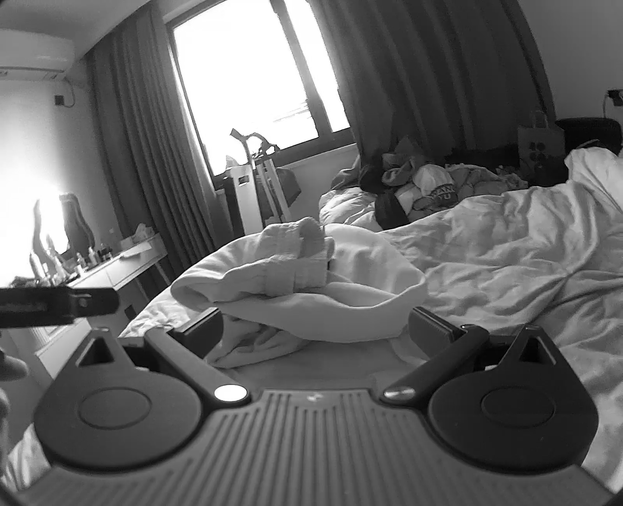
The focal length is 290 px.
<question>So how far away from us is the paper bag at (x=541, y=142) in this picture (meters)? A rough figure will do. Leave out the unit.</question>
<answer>1.1</answer>
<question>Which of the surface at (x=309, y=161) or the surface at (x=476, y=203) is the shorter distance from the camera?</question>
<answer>surface at (x=476, y=203)</answer>
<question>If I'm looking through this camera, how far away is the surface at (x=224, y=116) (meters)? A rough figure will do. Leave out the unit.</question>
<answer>1.7</answer>
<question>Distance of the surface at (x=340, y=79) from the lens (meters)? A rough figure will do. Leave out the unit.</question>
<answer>1.3</answer>
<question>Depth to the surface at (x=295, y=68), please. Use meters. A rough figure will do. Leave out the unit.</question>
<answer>1.6</answer>
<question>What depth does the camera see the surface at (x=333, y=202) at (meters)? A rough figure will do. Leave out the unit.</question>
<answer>1.3</answer>
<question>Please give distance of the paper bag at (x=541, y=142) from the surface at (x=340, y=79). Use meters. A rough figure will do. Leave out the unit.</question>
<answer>1.1</answer>
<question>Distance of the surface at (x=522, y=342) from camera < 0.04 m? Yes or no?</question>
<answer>No.</answer>
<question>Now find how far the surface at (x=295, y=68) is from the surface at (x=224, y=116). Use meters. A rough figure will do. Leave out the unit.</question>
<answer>0.6</answer>
